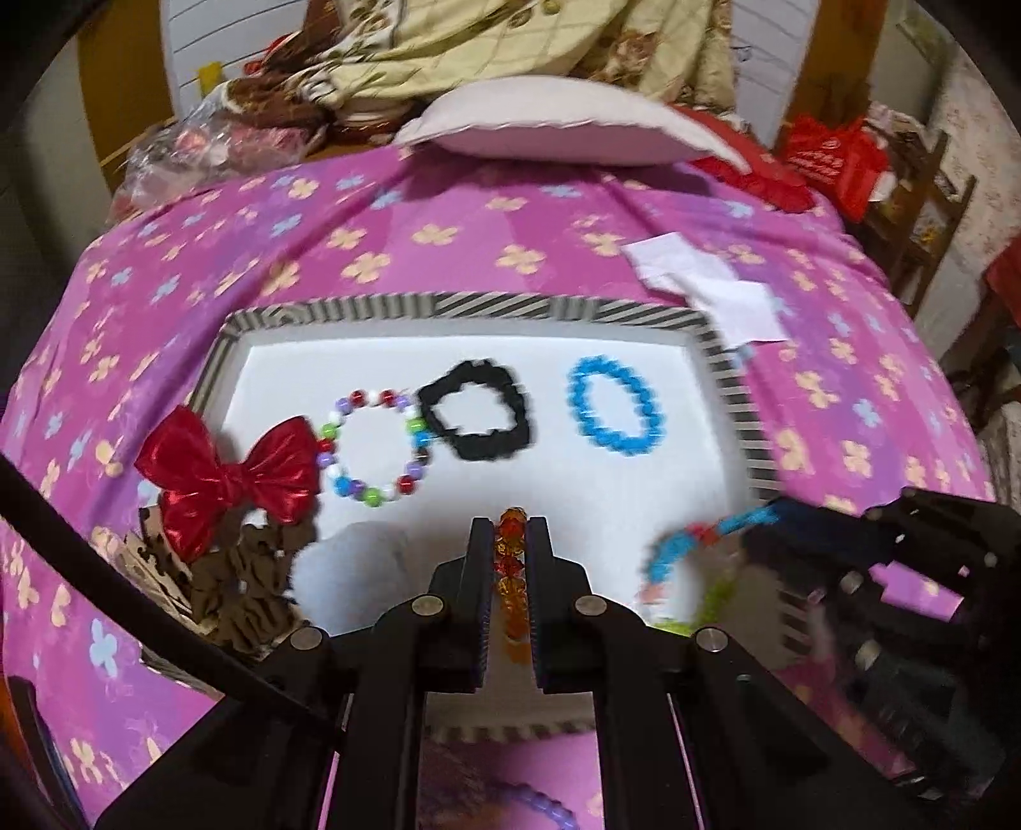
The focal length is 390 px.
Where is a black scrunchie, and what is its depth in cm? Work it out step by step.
Pixel: (494, 445)
Opposite edges: (439, 437), (518, 390)
Size in pixels = √((518 − 439)² + (437 − 390)²) = 92 px
True size ≈ 5.2 cm
Distance = focal length × true size / size in pixels = 390 × 5.2 / 92 = 22.0 cm
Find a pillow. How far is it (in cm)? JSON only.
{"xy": [526, 116], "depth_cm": 29.8}
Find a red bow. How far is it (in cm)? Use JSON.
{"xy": [278, 477], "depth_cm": 17.5}
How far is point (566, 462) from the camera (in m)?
0.213
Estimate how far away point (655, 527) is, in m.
0.197
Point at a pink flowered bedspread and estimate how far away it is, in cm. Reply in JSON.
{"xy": [377, 197], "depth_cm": 35.6}
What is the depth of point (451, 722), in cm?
13.9
